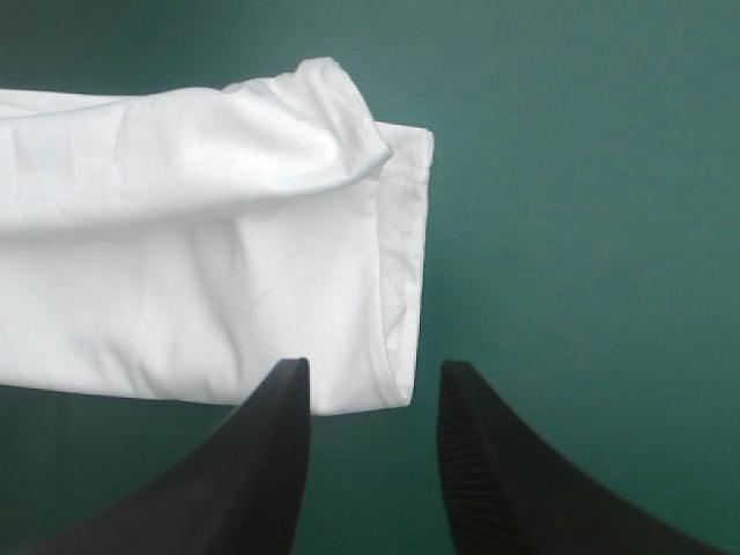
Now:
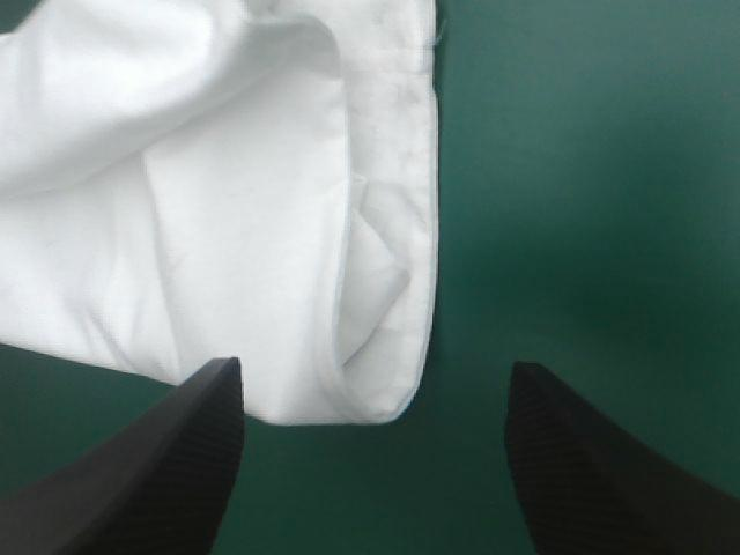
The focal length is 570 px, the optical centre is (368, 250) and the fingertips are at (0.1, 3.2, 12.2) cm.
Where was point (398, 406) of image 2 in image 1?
[408, 396]
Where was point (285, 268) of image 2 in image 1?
[336, 304]
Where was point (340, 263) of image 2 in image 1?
[380, 300]
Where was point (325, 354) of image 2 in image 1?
[380, 358]
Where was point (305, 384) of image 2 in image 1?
[360, 381]
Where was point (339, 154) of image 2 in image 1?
[371, 229]
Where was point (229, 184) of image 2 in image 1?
[297, 244]
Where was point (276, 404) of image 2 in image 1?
[331, 398]
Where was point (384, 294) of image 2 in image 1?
[391, 323]
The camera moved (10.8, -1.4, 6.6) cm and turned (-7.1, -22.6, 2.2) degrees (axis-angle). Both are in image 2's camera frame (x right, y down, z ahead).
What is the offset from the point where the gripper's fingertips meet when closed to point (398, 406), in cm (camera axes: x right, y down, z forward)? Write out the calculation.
In image 1: (408, 396)
Lens distortion: small
With the camera's turn undone = (408, 396) rotated by (7.1, 22.6, -2.2) degrees = (655, 328)
Parallax in x = 655 - 398 = 257 px
Pixels from centre = 655 - 368 = 287 px
Depth = (focal length * move right - pixels from centre * move ahead) / parallax = (570 * 10.8 - 287 * 6.6) / 257 = (6156 - 1894.2) / 257 = 4261.8 / 257 = 16.6 cm
Right of the camera = (x - centre x) * depth / focal length = (398 - 368) * 16.6 / 570 = 0.9 cm
Down from the camera = (y - centre y) * depth / focal length = (406 - 250) * 16.6 / 570 = 4.5 cm
Offset = (right, down, depth) - fingertips = (0.9, 4.5, 16.6) - (0.1, 3.2, 12.2) = (0.8, 1.3, 4.4) cm
If I closed now, would that point be between the fingertips? no
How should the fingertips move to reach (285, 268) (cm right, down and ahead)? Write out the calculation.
In image 1: (336, 304)
Lens distortion: small
With the camera's turn undone = (336, 304) rotated by (7.1, 22.6, -2.2) degrees = (569, 230)
Parallax in x = 569 - 285 = 284 px
Pixels from centre = 569 - 368 = 201 px
Depth = (focal length * move right - pixels from centre * move ahead) / parallax = (570 * 10.8 - 201 * 6.6) / 284 = (6156 - 1326.6) / 284 = 4829.4 / 284 = 17.0 cm
Right of the camera = (x - centre x) * depth / focal length = (285 - 368) * 17.0 / 570 = -2.5 cm
Down from the camera = (y - centre y) * depth / focal length = (268 - 250) * 17.0 / 570 = 0.5 cm
Offset = (right, down, depth) - fingertips = (-2.5, 0.5, 17.0) - (0.1, 3.2, 12.2) = (-2.6, -2.7, 4.8) cm
If I closed now, would that point be between the fingertips? no
